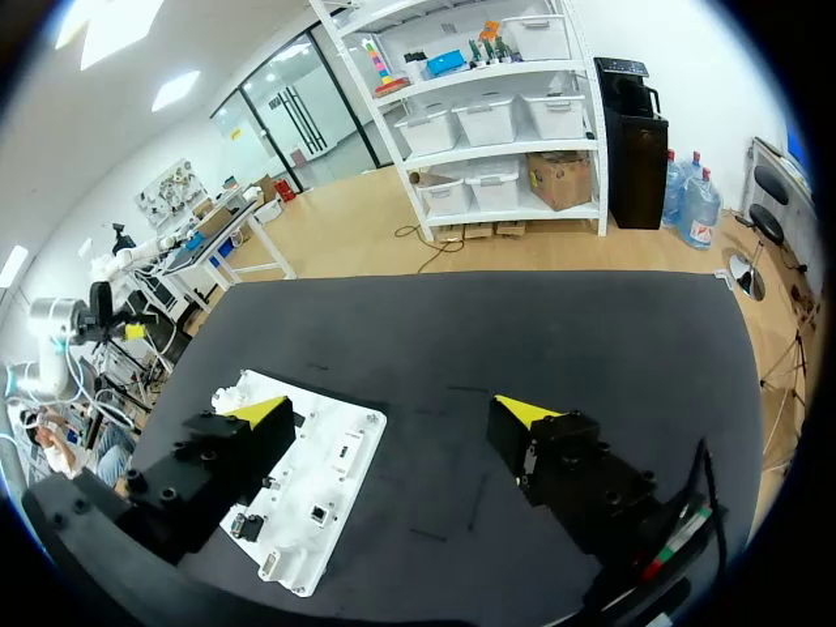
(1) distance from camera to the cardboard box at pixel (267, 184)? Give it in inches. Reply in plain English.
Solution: The estimated depth of the cardboard box at pixel (267, 184) from the camera is 124.0 inches.
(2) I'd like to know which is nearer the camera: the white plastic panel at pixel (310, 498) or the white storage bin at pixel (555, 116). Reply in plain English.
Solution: Of the two, the white plastic panel at pixel (310, 498) and the white storage bin at pixel (555, 116), the one nearest the camera is the white plastic panel.
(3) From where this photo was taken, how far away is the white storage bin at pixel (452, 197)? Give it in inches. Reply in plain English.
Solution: The distance from the camera to the white storage bin at pixel (452, 197) is 57.6 inches.
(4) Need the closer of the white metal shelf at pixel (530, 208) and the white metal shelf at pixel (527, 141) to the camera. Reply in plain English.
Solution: Of the white metal shelf at pixel (530, 208) and the white metal shelf at pixel (527, 141), the shallower in depth is the white metal shelf at pixel (527, 141).
